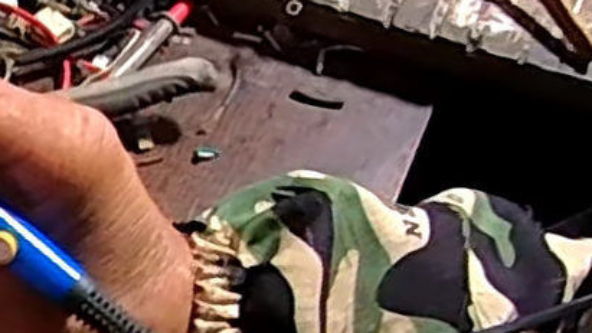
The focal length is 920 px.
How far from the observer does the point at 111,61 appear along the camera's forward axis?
46.2cm

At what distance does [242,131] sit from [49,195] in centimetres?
20.1

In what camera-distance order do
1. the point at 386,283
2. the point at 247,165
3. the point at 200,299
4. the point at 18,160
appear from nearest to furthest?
the point at 18,160 < the point at 200,299 < the point at 386,283 < the point at 247,165

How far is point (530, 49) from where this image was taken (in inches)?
17.75

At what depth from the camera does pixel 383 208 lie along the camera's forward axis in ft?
1.062

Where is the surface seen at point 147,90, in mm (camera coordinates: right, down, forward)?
(-66, -34, 410)

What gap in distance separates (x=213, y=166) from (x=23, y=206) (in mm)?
184

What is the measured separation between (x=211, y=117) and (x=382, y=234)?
15.1 centimetres

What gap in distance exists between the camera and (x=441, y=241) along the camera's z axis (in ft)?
1.086

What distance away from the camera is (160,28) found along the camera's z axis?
45.8cm

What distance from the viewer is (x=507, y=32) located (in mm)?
458

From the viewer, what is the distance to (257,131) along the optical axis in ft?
1.462

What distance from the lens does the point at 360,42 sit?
0.465m

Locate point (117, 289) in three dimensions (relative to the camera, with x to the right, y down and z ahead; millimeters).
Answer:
(-52, 36, 266)

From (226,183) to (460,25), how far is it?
137mm

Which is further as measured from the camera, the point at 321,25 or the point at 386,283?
the point at 321,25

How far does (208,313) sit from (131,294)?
29 mm

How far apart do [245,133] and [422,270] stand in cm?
14.7

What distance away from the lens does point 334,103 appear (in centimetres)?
46.2

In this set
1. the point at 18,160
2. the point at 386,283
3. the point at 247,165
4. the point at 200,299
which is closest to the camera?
the point at 18,160

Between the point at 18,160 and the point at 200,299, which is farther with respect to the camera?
the point at 200,299

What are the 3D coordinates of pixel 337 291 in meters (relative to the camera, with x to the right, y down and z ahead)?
(0.014, 0.042, 0.312)
